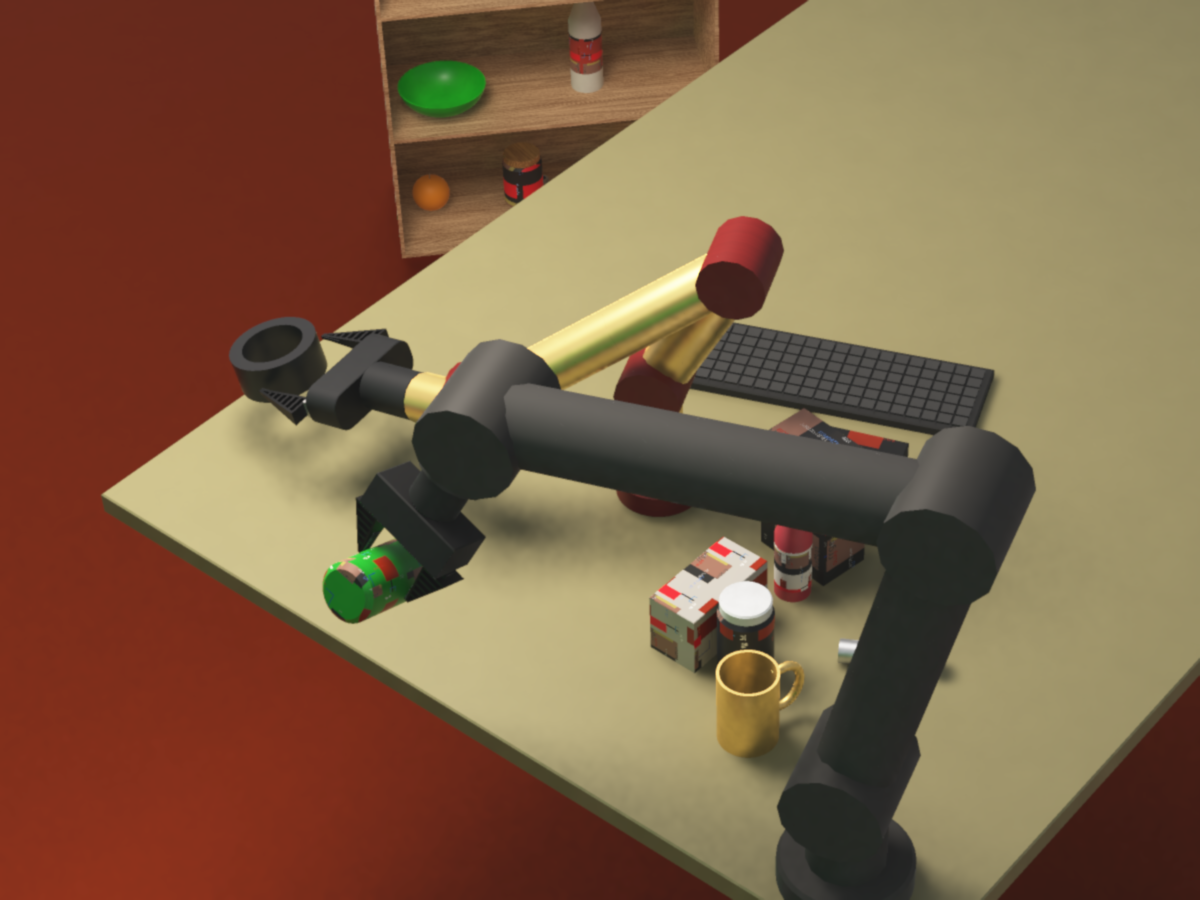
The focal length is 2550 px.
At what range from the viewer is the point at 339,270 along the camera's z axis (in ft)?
15.625

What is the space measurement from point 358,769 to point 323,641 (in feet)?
3.236

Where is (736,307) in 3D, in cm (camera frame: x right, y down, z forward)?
(14.7, -15.3, 274.3)

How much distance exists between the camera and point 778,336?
3.195 meters

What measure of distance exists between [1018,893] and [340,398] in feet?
4.273

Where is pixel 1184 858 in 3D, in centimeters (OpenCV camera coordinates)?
(83.2, 58.1, 363.1)

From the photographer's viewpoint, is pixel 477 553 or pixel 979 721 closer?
pixel 979 721

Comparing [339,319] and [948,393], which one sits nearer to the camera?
[948,393]

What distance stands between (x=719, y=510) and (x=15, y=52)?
3485 mm

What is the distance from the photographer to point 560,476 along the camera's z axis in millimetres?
2387

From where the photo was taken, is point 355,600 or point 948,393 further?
point 948,393

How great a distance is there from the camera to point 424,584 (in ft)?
8.258

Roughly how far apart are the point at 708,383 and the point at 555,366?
37.0 cm

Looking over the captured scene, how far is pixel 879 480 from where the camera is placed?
7.190 feet

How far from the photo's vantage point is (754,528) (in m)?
2.953

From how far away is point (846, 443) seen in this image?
2.810 m

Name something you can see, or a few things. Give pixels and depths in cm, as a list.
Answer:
- mug [751, 701]: 262.8 cm
- jar [370, 582]: 249.2 cm

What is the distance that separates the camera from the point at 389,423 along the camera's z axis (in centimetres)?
311.9
